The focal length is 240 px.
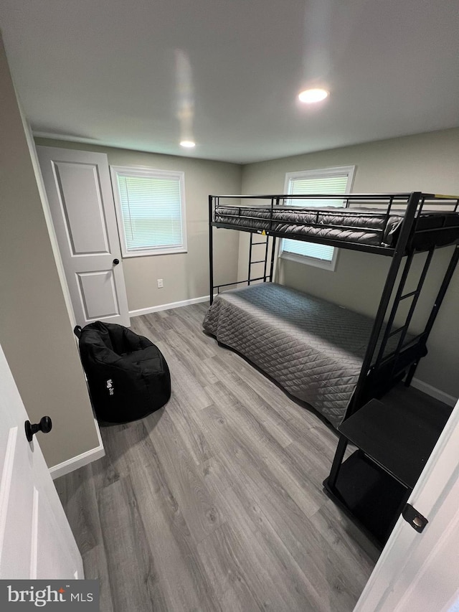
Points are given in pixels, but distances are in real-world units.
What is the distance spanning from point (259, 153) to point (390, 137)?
4.60 feet

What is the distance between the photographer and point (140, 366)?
1929mm

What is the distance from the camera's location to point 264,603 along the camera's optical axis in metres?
1.05

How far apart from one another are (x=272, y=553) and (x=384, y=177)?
114 inches

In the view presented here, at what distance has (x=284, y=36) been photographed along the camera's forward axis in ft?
2.85

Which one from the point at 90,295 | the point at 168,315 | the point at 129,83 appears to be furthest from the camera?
the point at 168,315

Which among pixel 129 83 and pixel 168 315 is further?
pixel 168 315

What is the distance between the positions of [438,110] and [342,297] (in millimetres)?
1690

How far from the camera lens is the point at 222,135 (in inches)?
84.6

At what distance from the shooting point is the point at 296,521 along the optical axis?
132 centimetres

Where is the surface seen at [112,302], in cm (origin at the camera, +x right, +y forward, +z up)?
(-152, 314, 5)

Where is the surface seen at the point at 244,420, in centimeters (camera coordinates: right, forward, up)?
(12, 193, -92)

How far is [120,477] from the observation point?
5.00 feet

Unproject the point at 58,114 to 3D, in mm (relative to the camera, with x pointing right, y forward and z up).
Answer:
(-1236, 1737, 1384)

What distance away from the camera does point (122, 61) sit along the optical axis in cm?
105

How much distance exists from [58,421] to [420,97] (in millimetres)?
2763

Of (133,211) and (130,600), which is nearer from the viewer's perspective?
(130,600)

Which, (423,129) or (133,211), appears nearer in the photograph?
(423,129)

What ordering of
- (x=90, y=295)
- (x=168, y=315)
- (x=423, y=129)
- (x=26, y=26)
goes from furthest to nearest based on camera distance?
(x=168, y=315)
(x=90, y=295)
(x=423, y=129)
(x=26, y=26)

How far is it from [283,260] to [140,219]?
6.76 feet

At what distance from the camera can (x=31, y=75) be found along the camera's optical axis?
1.18 meters

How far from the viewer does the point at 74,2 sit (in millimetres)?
737

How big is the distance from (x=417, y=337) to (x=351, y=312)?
0.64 metres
